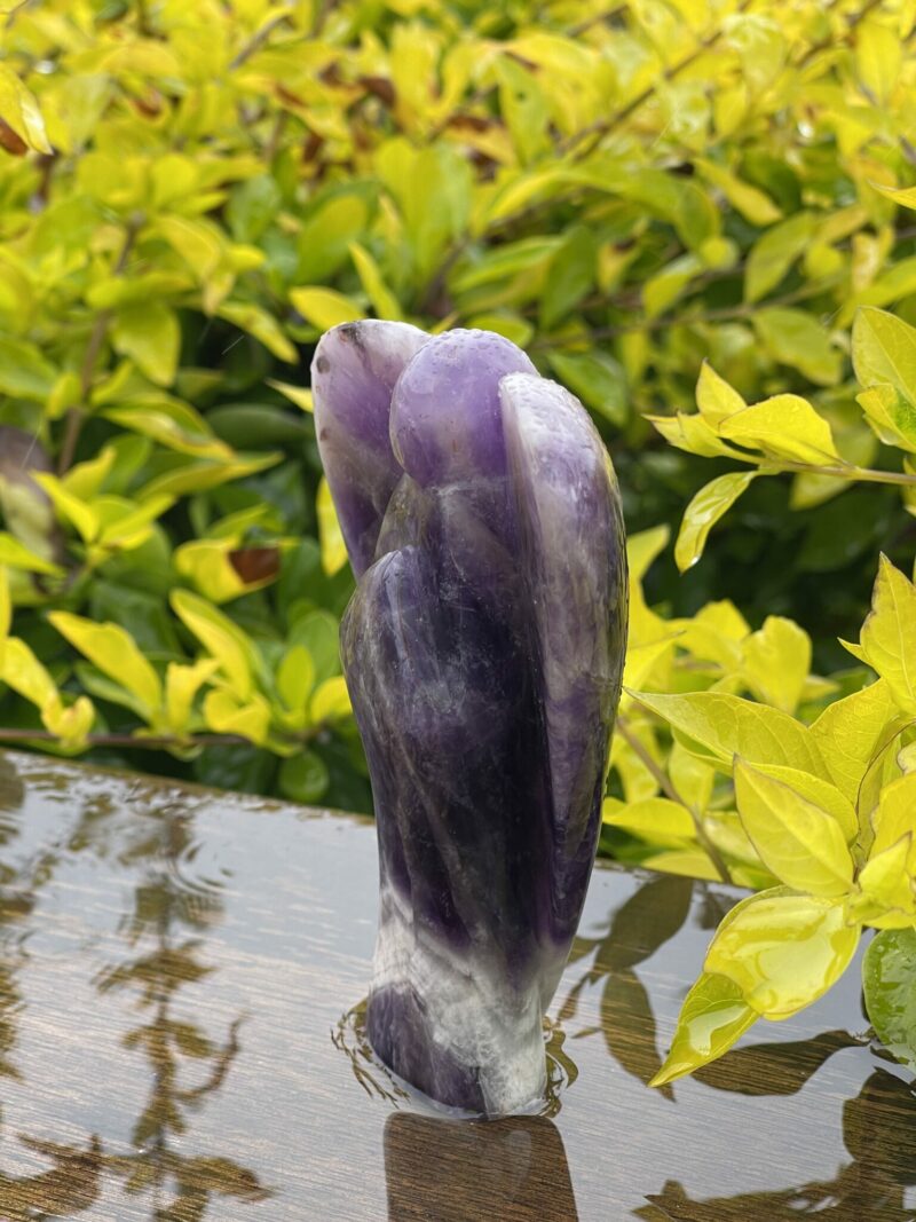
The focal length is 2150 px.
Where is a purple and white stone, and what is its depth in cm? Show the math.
Position in the image: (472, 682)
Edge pixels: (459, 333), (490, 1110)
Span in pixels = √((490 − 459)² + (1110 − 333)²) = 778 px
Real span ≈ 12.3 cm
Distance = focal length × real span / span in pixels = 2150 × 12.3 / 778 = 34.0 cm
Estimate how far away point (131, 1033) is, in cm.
36.8
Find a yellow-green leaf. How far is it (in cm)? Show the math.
Position in the image: (737, 731)
Edge pixels: (633, 694), (821, 758)
Span in pixels = √((821 − 633)² + (758 − 694)²) = 199 px
Real span ≈ 3.2 cm
Distance = focal length × real span / span in pixels = 2150 × 3.2 / 199 = 34.6 cm
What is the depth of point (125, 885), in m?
0.42
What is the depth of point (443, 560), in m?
0.34
